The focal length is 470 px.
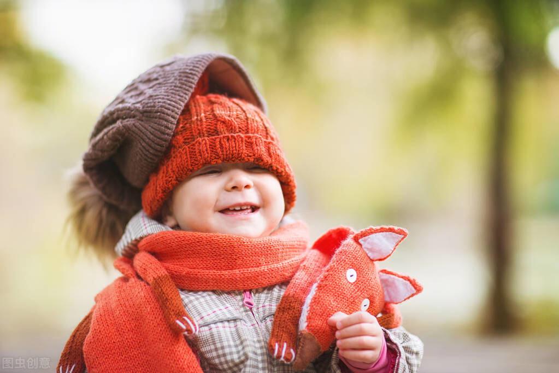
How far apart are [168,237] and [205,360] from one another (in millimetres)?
304

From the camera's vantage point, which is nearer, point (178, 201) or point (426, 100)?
point (178, 201)

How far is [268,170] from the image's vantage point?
126 centimetres

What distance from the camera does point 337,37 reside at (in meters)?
3.64

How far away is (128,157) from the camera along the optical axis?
132 cm

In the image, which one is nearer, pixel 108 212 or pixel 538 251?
pixel 108 212

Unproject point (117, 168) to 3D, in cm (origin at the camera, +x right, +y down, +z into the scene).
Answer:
(-50, -5, 146)

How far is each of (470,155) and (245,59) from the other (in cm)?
196

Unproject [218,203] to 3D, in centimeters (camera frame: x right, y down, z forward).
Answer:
(-15, 4, 119)

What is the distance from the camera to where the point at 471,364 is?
2.68 metres

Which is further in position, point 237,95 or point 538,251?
point 538,251

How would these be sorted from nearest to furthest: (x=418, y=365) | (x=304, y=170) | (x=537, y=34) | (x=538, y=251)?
(x=418, y=365), (x=537, y=34), (x=304, y=170), (x=538, y=251)

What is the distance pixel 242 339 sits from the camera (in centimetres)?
108

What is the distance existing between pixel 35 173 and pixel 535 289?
15.3ft

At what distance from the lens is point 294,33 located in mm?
3586

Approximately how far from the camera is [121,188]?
147cm

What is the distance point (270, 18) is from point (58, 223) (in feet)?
8.64

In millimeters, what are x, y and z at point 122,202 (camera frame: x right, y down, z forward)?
(-492, 49, 1481)

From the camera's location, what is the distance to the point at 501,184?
3.73m

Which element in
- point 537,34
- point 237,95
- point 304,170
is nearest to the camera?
point 237,95

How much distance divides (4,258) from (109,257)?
3.20m

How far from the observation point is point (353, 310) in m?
1.07

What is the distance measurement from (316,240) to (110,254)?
0.71 m
